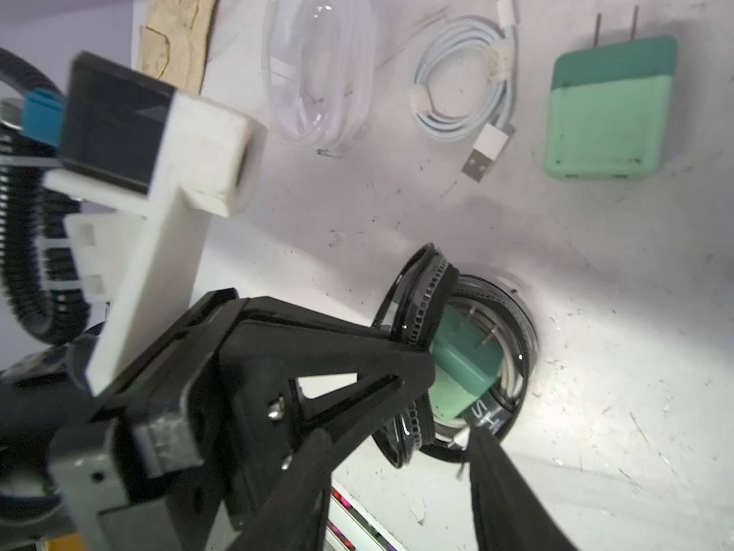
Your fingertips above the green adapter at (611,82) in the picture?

No

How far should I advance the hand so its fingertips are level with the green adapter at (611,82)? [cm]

7.7 centimetres

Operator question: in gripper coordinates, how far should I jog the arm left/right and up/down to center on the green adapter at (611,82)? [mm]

Right: 81 millimetres, then up: 90 millimetres

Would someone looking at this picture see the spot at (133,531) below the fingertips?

Yes

